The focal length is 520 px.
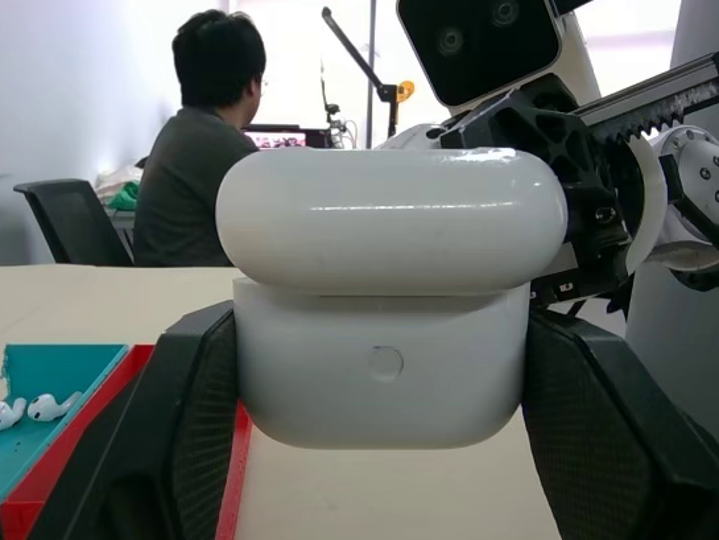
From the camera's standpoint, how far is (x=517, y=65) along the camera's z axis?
0.158m

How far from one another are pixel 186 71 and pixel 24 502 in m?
1.018

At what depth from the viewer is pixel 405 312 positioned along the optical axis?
0.274 feet

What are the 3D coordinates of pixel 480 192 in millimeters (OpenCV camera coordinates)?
(18, -11, 77)

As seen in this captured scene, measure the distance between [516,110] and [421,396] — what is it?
0.069m

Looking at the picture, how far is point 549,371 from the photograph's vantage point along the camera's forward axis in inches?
3.31

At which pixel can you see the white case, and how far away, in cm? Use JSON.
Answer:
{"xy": [384, 362], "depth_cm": 8.4}

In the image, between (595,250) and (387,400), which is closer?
(387,400)

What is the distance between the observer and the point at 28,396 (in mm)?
328

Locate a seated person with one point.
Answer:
[203,152]

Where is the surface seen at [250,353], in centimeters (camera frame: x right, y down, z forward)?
(-1.9, 1.4, 8.7)

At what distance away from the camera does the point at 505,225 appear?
0.076 meters

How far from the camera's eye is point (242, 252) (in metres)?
0.078

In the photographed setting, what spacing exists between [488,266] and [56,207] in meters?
1.024

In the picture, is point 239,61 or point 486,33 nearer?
point 486,33

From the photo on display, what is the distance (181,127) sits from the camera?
3.376 feet

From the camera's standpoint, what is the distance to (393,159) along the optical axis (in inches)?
3.18

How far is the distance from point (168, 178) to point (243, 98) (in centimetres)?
23.5

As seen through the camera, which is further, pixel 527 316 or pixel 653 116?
pixel 653 116
